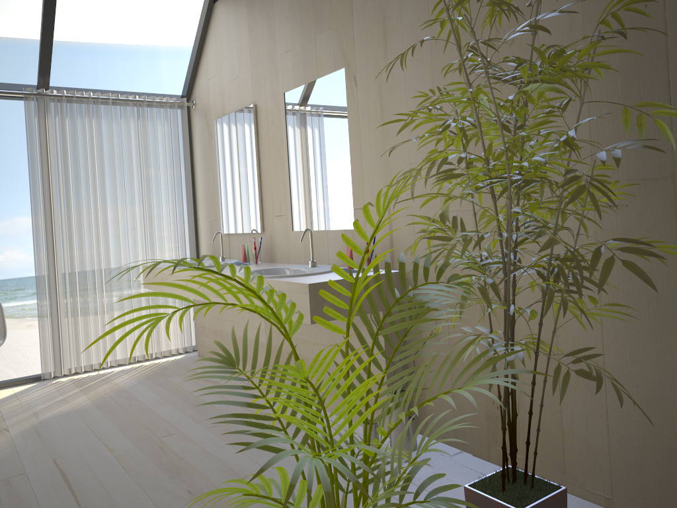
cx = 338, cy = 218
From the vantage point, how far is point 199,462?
261cm

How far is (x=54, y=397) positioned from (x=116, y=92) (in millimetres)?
2310

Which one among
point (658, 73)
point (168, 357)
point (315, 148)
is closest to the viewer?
point (658, 73)

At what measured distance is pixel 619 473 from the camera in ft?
6.45

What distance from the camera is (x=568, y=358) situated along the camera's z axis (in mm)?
2100

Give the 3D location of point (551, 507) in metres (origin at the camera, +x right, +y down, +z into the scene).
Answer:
(0.58, 0.78, 1.58)

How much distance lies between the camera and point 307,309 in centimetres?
253

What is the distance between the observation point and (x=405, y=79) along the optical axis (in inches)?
107

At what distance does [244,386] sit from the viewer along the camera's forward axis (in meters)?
1.32

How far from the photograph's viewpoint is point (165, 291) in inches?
160

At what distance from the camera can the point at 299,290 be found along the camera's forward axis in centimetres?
258

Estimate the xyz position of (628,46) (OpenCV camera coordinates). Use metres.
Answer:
(0.92, -0.55, 1.86)

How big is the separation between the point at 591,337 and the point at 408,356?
991mm

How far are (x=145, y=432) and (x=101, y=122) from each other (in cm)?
243

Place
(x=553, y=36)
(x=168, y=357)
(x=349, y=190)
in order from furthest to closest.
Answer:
1. (x=168, y=357)
2. (x=349, y=190)
3. (x=553, y=36)

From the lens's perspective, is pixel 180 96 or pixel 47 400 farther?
pixel 180 96

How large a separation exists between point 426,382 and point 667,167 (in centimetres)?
144

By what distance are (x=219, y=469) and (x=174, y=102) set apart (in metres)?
3.11

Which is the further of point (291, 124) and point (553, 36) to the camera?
point (291, 124)

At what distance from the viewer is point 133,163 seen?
4.60 m

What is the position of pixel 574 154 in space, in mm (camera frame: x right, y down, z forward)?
(822, -224, 2040)

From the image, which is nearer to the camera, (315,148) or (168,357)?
(315,148)

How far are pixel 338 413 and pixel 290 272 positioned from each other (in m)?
0.80
